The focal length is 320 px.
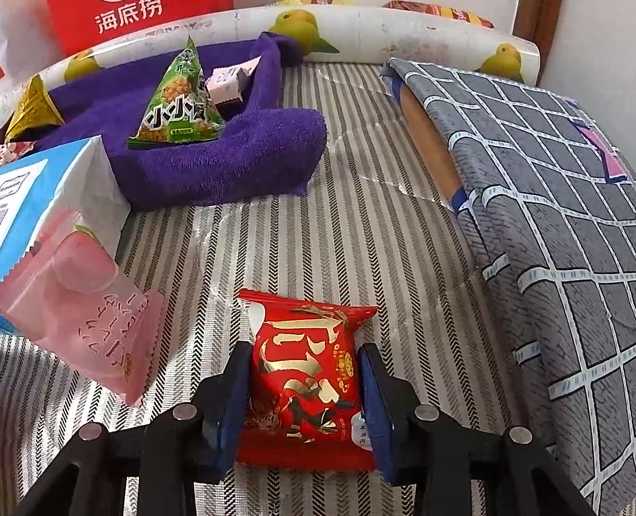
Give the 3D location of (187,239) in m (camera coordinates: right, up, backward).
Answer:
(-0.068, 0.010, -0.160)

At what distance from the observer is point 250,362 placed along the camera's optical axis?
0.102 m

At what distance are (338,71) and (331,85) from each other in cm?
3.9

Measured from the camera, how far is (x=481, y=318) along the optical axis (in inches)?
5.31

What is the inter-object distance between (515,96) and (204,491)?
0.341 m

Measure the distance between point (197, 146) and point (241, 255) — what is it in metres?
0.059

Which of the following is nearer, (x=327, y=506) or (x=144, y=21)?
(x=327, y=506)

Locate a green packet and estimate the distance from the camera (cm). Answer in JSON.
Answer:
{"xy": [177, 111], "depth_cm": 16.6}

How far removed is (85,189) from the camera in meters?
0.118

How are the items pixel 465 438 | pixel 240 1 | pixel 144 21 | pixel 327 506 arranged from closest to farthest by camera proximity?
pixel 465 438, pixel 327 506, pixel 144 21, pixel 240 1

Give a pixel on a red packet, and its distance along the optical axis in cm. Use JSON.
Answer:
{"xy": [305, 380], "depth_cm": 9.6}

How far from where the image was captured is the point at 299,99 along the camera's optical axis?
0.253 meters

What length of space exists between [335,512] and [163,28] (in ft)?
1.315

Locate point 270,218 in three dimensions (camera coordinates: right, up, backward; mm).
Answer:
(-25, 21, -168)

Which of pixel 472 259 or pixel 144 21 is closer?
pixel 472 259

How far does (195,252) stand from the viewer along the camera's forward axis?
15.5cm

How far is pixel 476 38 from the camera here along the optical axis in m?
0.267

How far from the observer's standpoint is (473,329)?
0.132m

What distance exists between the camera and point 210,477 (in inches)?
2.34
